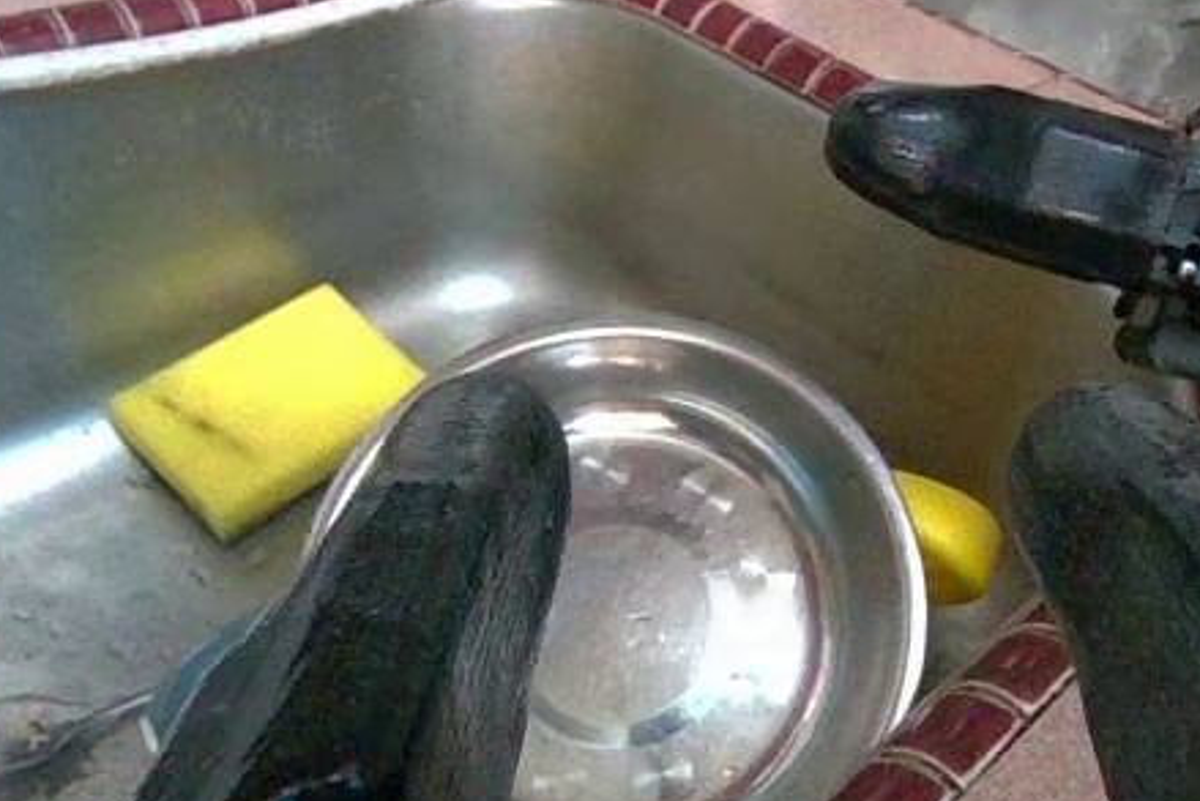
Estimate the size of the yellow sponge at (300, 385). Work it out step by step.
Physical size ≈ 9.1 cm
Opposite edges: (163, 475), (378, 334)
Size in the image = √((378 - 163)² + (475 - 334)²) = 257 px
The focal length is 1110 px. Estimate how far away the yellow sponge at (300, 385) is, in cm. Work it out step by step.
Depth = focal length · physical size / size in the image = 1110 · 9.1 / 257 = 39.3 cm
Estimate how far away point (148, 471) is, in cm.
39.1
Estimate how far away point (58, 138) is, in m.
0.334
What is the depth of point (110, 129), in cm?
34.4
